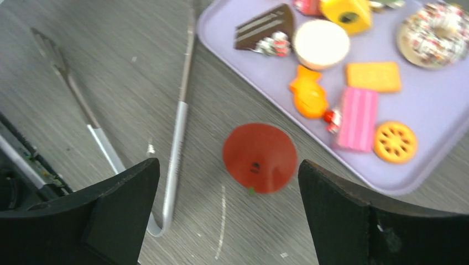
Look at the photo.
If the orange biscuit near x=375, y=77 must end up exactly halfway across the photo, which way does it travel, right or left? left
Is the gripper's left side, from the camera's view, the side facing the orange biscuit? no
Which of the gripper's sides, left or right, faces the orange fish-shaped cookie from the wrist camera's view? right
